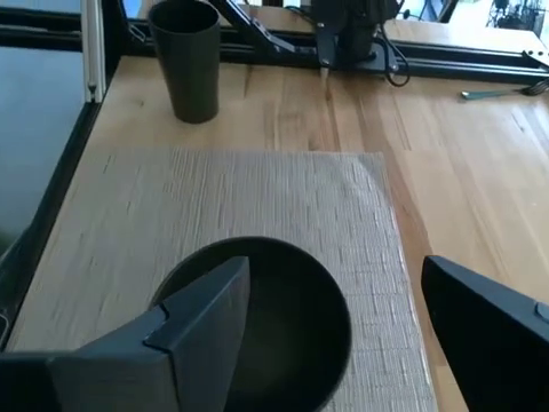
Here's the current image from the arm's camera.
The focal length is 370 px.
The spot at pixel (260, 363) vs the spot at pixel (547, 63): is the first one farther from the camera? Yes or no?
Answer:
no
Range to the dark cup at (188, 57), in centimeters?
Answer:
42.0 centimeters
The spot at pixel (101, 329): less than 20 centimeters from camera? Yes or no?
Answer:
no
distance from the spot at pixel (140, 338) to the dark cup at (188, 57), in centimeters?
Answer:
41.0 centimeters
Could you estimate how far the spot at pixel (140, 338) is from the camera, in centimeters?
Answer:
6.2 centimeters
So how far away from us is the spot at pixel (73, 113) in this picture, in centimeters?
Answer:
50.5 centimeters
